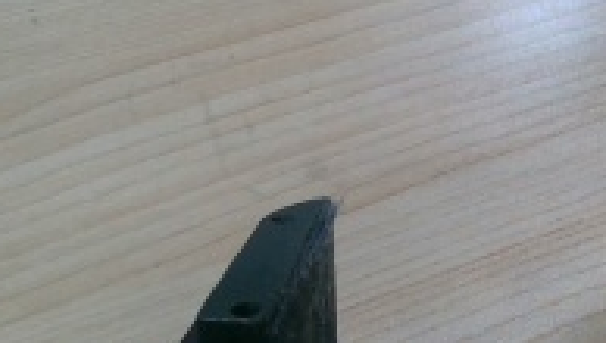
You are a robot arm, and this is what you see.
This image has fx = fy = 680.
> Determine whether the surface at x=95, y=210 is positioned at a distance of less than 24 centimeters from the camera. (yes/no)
yes
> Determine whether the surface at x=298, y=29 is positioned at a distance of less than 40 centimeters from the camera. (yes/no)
yes
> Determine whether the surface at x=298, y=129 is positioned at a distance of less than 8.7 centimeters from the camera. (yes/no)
no
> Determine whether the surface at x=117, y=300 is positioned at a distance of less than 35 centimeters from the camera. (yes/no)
yes
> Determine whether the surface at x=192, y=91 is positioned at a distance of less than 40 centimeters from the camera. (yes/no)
yes
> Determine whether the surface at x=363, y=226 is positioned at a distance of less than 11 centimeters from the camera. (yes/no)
no
